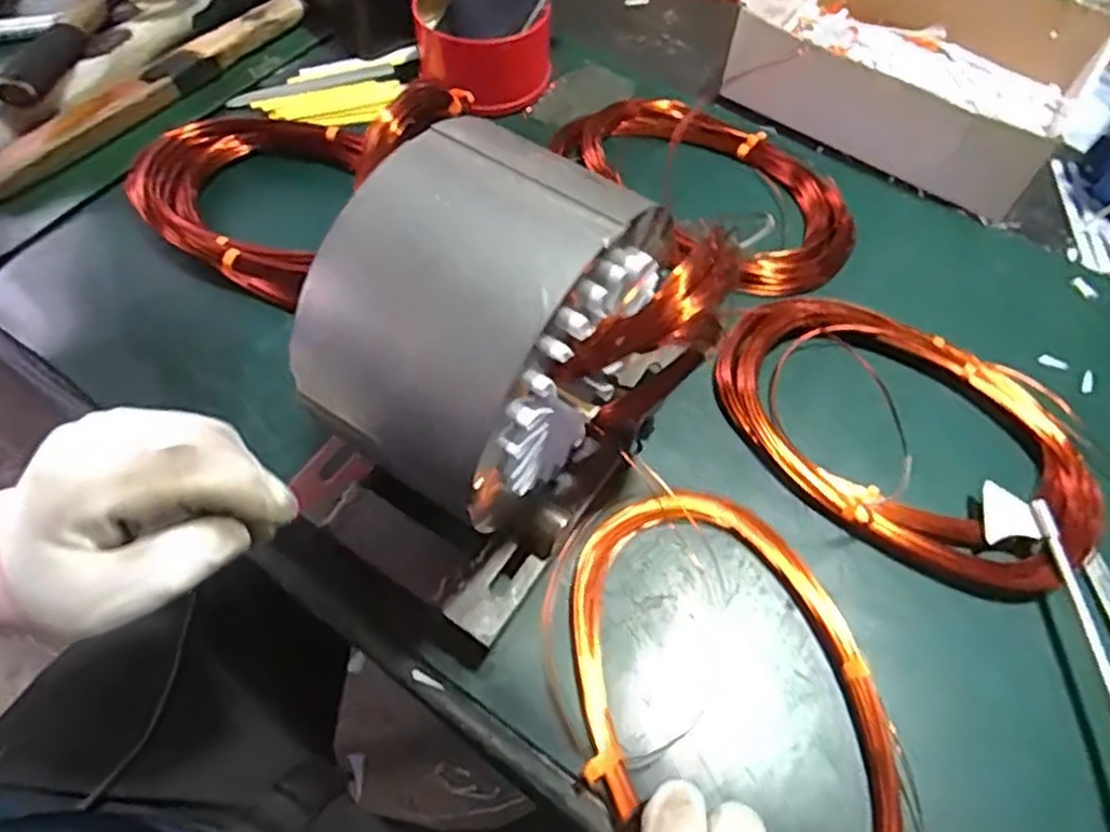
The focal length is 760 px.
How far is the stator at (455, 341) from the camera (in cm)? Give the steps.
Edge pixels: (544, 147), (387, 471)
Real size ≈ 14.5 cm
Size in the image = √((544 - 387)² + (471 - 147)²) = 360 px
Depth = focal length · real size / size in the image = 760 · 14.5 / 360 = 30.6 cm
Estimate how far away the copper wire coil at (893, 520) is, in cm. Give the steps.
Edge pixels: (718, 356), (1102, 533)
Real size ≈ 23.9 cm
Size in the image = √((1102 - 718)² + (533 - 356)²) = 423 px
Depth = focal length · real size / size in the image = 760 · 23.9 / 423 = 42.9 cm
